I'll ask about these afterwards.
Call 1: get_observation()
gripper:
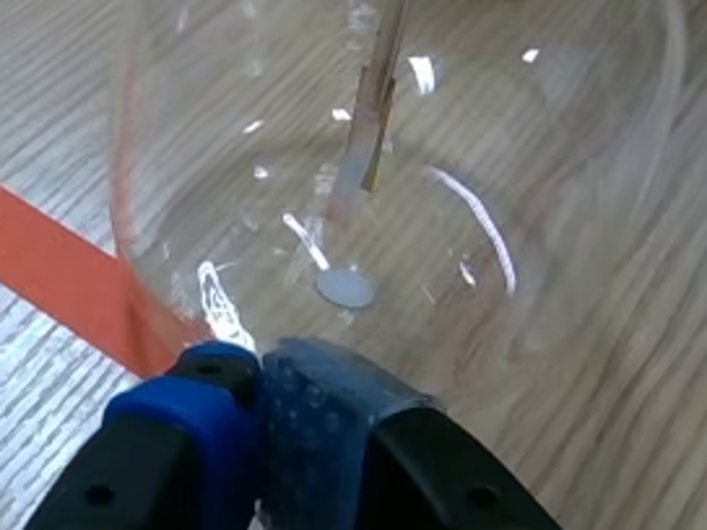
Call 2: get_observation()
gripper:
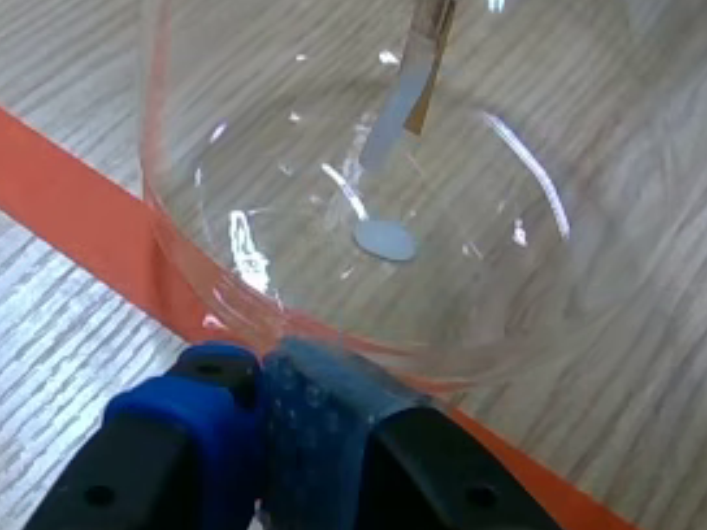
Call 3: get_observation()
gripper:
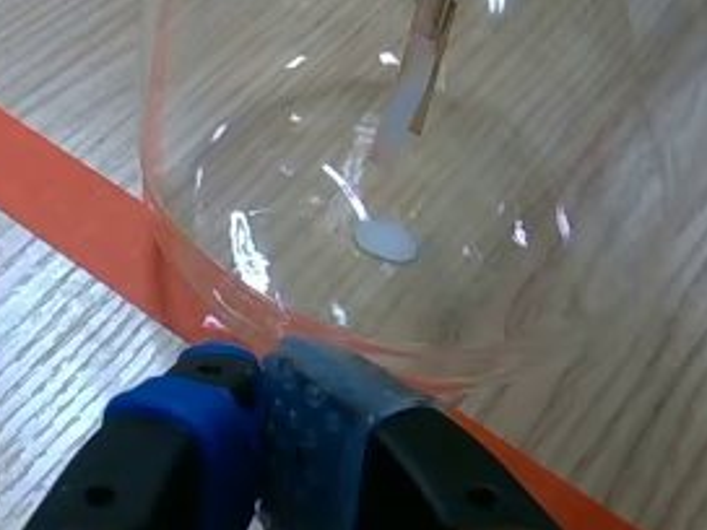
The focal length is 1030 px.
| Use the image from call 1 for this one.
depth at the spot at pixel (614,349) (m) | 0.22 |
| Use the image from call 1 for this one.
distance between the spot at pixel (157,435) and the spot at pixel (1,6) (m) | 0.18 |
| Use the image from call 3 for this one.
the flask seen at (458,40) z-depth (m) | 0.25 |
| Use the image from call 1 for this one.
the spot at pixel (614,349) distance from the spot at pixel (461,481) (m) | 0.12 |
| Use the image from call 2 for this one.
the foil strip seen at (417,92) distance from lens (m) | 0.23 |
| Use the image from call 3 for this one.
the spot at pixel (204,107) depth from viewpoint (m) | 0.22 |
